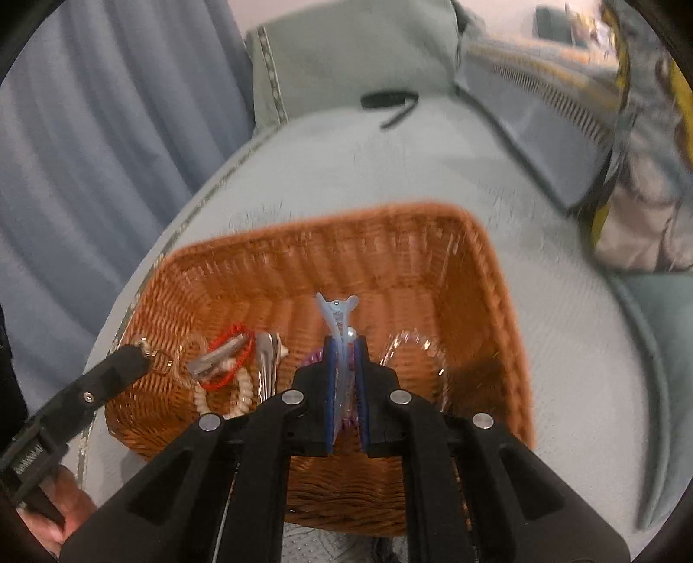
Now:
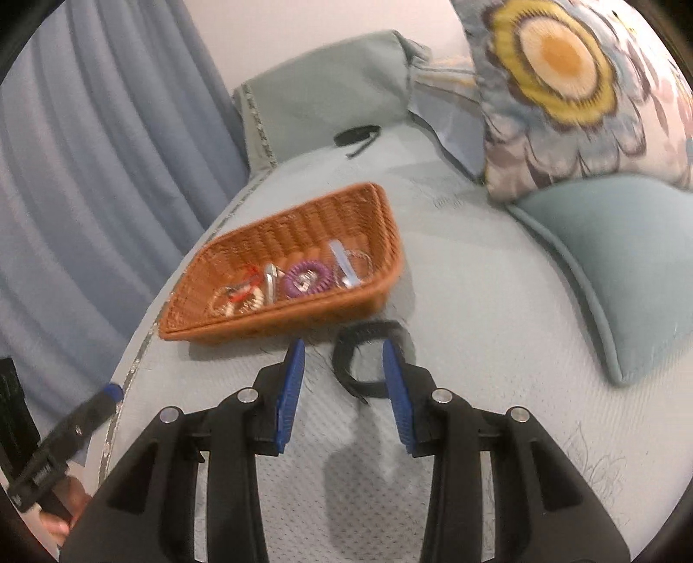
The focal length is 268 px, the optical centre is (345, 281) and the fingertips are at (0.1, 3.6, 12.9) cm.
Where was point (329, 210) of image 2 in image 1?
[375, 240]
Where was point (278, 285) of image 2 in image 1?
[277, 372]
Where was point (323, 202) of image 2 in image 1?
[367, 225]
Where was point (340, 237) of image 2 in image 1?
[386, 287]
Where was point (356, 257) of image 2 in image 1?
[417, 348]
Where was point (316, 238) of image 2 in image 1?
[345, 282]
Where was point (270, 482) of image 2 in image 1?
out of view
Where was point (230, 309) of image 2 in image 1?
[201, 397]
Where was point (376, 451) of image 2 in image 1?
out of view
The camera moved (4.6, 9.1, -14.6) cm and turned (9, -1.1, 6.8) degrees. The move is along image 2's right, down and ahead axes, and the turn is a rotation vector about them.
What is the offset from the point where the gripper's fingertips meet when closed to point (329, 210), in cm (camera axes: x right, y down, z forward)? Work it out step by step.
Same point in image 1: (375, 240)
Lens distortion: small
Corrected for the turn = (375, 240) rotated by (-9, 1.1, -6.8) degrees = (377, 279)
Parallax in y = 279 - 210 = 69 px
Pixels from centre = 279 - 281 = -2 px
Depth = (focal length * move down - pixels from centre * move ahead) / parallax = (268 * 9.1 - (-2) * (-14.6)) / 69 = (2438.8 - 29.2) / 69 = 2409.6 / 69 = 34.9 cm
Right of the camera: about -2.2 cm
Down from the camera: about -9.4 cm
From the fingertips = (right, down, depth) - fingertips = (-2.2, -9.4, 34.9) - (0.1, 3.6, 12.9) = (-2.3, -13.0, 22.0) cm
If I closed now, would that point be between the fingertips? no
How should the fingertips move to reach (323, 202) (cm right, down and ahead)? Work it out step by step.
Same point in image 1: (367, 225)
Lens distortion: small
Corrected for the turn = (367, 225) rotated by (-9, 1.1, -6.8) degrees = (367, 265)
Parallax in y = 265 - 202 = 63 px
Pixels from centre = 265 - 281 = -16 px
Depth = (focal length * move down - pixels from centre * move ahead) / parallax = (268 * 9.1 - (-16) * (-14.6)) / 63 = (2438.8 - 233.6) / 63 = 2205.2 / 63 = 35.0 cm
Right of the camera: about -3.0 cm
Down from the camera: about -10.6 cm
From the fingertips = (right, down, depth) - fingertips = (-3.0, -10.6, 35.0) - (0.1, 3.6, 12.9) = (-3.1, -14.2, 22.1) cm
If I closed now, would that point be between the fingertips? no
